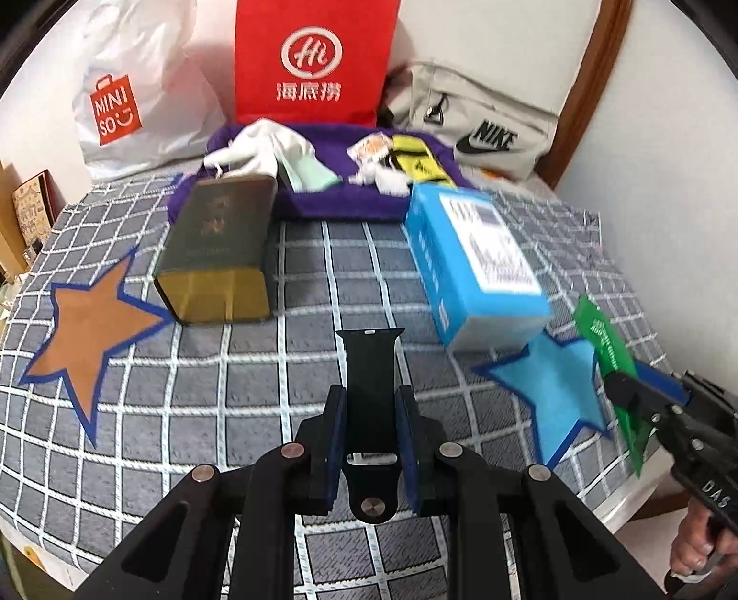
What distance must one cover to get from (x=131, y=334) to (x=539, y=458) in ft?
1.12

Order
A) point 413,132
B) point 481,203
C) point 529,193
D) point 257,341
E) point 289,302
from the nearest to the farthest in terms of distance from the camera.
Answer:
point 257,341 < point 289,302 < point 481,203 < point 413,132 < point 529,193

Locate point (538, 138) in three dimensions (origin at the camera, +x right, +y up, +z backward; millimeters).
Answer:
(327, 320, -440)

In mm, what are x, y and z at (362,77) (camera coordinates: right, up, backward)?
(-10, 335, -349)

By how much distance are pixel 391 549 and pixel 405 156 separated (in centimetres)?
38.0

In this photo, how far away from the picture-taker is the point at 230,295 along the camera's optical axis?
0.18m

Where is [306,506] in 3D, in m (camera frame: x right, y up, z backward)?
(-0.017, -0.054, -0.062)

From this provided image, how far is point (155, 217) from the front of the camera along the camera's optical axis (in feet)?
0.87

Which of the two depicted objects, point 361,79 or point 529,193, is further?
point 529,193

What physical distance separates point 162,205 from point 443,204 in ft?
1.04

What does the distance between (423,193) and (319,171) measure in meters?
0.14

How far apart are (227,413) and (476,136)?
516 mm

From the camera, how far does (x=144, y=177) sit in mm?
311

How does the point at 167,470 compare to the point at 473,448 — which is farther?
the point at 473,448

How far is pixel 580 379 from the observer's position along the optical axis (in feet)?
0.73

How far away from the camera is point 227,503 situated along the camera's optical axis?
0.06m

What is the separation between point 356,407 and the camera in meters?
0.12

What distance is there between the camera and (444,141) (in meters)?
0.44

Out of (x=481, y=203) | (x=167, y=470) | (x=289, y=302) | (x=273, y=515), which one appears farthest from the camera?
(x=481, y=203)

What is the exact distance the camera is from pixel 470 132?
0.42 meters

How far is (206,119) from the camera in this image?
330 millimetres

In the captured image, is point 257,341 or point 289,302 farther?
point 289,302

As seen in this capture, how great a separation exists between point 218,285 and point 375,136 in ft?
1.10
